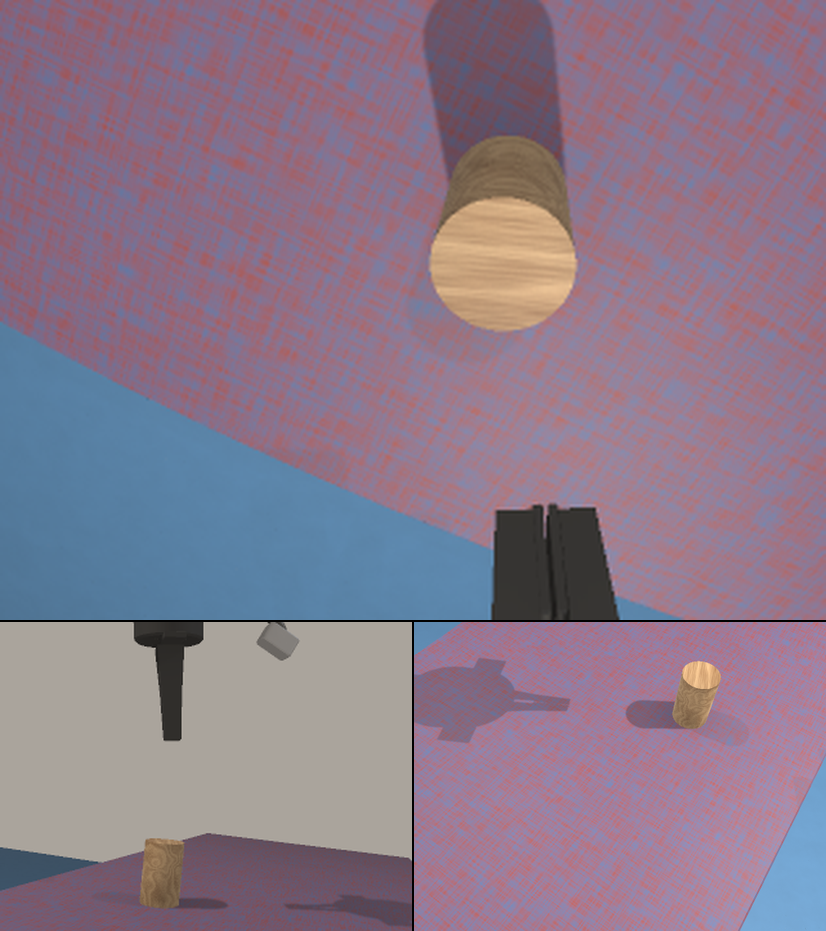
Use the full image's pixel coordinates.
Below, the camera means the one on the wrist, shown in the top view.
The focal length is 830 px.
**whats closer to the camera the spot at (375, 550) or the spot at (262, 415)**
spot at (262, 415)

**Is the cylinder near (506, 236) more than 10 cm from where the picture was taken? Answer yes or no.**
yes

**From the camera, how far is the spot at (424, 550), in cm? Number only.**
158

**Which has the larger depth value, the spot at (617, 433) or the spot at (293, 482)?**
spot at (293, 482)

**Can you tell if the spot at (139, 490) is closer to the camera than the spot at (27, 616)? Answer yes or no.**
yes

**Kindly provide the distance between the cylinder near (506, 236) and the spot at (293, 482). (Unit: cm) Number only.**
137

**Estimate, in the real 3D scene, the distance from the spot at (617, 433) to the spot at (262, 415). (Unit: cm) Number only.**
16

